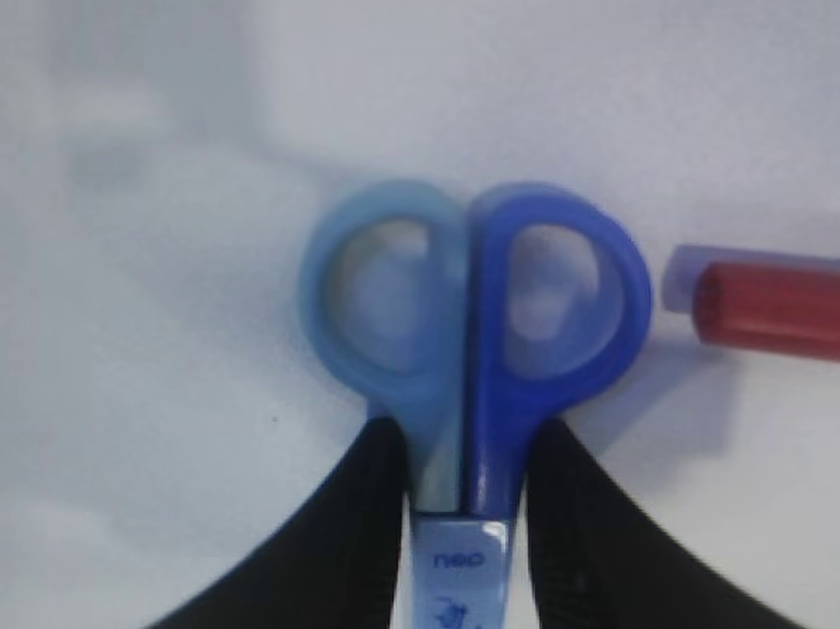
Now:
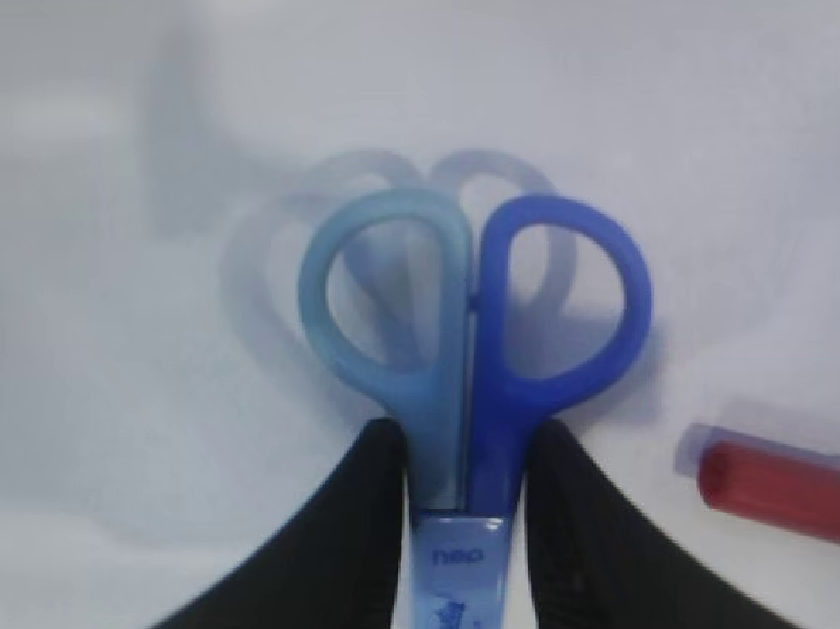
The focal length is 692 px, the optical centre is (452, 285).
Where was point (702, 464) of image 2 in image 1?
[695, 295]
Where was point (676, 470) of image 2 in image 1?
[666, 308]
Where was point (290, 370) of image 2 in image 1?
[180, 255]
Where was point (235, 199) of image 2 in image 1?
[55, 54]
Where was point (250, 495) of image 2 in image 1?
[178, 403]
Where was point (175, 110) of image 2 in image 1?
out of view
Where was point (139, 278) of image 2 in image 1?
out of view
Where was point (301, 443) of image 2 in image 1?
[217, 338]
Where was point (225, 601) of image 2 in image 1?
on the gripper
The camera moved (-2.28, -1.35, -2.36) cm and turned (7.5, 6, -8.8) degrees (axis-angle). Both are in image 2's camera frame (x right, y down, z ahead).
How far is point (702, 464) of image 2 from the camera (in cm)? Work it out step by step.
Same point in image 1: (695, 295)
Lens distortion: small
With the camera's turn undone = (695, 295) rotated by (-7.5, -6, 8.8) degrees = (608, 416)
Disparity in x = 608 − 702 = -94 px
Pixels from centre = 608 − 452 = 156 px
Depth = (focal length × move right − pixels from centre × move ahead) ÷ disparity = (692 × (-2.28) − 156 × (-2.36)) ÷ (-94) = (-1577.76 − (-368.16)) ÷ (-94) = -1209.6 ÷ (-94) = 12.9 cm
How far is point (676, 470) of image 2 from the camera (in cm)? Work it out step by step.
Same point in image 1: (666, 308)
Lens distortion: small
With the camera's turn undone = (666, 308) rotated by (-7.5, -6, 8.8) degrees = (579, 424)
Disparity in x = 579 − 676 = -97 px
Pixels from centre = 579 − 452 = 127 px
Depth = (focal length × move right − pixels from centre × move ahead) ÷ disparity = (692 × (-2.28) − 127 × (-2.36)) ÷ (-97) = (-1577.76 − (-299.72)) ÷ (-97) = -1278.04 ÷ (-97) = 13.2 cm
